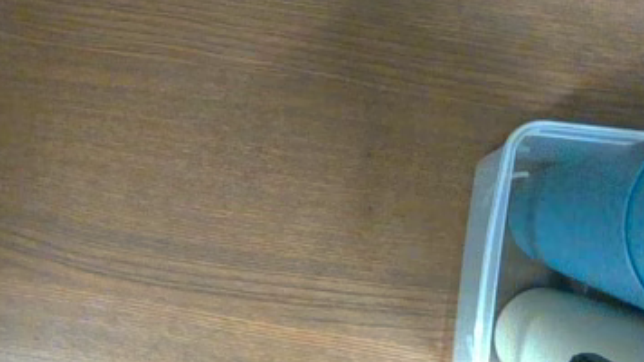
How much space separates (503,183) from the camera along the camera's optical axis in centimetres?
33.6

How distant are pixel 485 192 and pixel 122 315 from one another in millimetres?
265

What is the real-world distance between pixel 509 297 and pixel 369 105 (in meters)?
0.165

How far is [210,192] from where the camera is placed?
1.372ft

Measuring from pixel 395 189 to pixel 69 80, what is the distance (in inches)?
9.84

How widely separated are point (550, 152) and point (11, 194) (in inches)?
14.59

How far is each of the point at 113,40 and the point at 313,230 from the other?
0.664 ft

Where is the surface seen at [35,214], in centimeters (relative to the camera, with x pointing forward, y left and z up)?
(41.5, 20.9, -2.4)

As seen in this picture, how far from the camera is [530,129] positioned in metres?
0.330

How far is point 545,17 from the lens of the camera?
0.431 m

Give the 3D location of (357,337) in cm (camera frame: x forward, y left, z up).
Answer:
(41.6, -2.4, -11.0)

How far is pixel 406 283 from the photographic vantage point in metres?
0.419

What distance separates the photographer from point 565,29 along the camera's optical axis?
431mm

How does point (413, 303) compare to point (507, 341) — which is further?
point (413, 303)

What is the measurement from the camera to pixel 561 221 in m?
0.309

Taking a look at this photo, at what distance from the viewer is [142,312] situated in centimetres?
41.3

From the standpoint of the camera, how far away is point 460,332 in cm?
40.9

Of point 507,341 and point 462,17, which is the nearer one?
point 507,341

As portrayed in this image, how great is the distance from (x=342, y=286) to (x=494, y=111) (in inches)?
6.50

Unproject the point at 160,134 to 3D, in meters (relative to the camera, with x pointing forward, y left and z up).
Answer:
(0.420, 0.118, 0.033)

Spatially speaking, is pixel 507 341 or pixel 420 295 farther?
pixel 420 295
